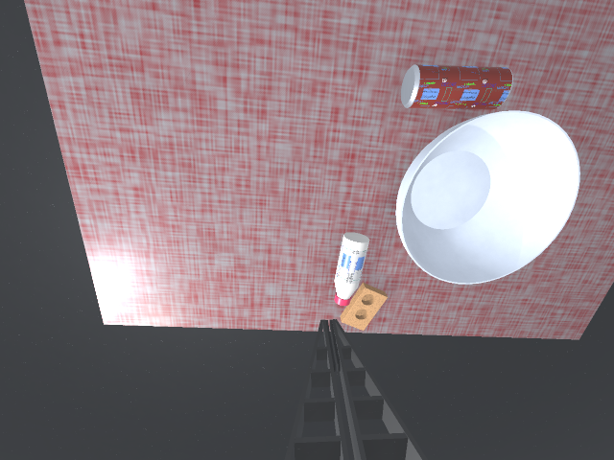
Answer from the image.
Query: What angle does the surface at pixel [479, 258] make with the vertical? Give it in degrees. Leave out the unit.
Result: 26
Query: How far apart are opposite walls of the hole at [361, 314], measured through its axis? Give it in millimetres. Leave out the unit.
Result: 26
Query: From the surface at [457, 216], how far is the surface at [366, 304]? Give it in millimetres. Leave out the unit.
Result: 232
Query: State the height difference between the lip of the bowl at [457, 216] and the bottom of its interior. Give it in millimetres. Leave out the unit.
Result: 94
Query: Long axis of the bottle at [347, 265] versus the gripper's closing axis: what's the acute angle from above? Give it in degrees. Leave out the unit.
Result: 81
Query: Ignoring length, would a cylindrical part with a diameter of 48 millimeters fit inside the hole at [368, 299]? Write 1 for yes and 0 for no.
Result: 0
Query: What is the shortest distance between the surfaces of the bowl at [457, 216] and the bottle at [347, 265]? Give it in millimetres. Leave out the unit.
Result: 53
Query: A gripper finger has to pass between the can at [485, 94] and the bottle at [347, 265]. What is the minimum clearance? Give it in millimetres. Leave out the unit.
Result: 207
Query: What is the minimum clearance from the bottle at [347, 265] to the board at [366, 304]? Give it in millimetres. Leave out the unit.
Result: 13
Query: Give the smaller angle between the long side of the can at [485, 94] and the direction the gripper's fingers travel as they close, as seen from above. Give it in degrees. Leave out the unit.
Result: 2
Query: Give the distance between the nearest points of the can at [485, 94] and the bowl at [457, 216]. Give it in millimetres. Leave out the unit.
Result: 23
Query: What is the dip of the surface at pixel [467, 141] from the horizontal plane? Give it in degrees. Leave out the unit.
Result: 46
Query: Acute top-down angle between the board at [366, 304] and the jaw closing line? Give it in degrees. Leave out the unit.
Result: 62
